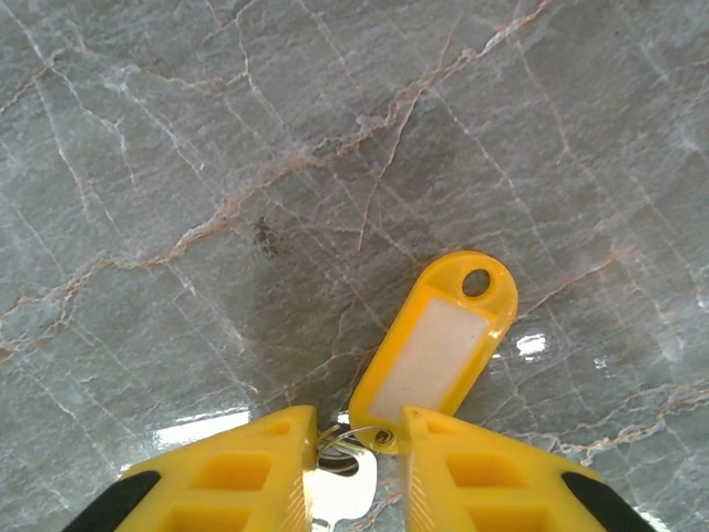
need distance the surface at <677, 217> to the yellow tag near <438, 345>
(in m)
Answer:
approximately 0.053 meters
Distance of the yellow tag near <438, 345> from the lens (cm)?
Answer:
approximately 8.8 centimeters
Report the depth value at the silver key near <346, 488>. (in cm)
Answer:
approximately 9.8 centimeters
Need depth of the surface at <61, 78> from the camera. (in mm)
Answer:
approximately 82 millimeters
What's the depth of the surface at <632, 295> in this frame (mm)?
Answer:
approximately 88 millimeters
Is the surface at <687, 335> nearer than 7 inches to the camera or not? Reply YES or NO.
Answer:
YES
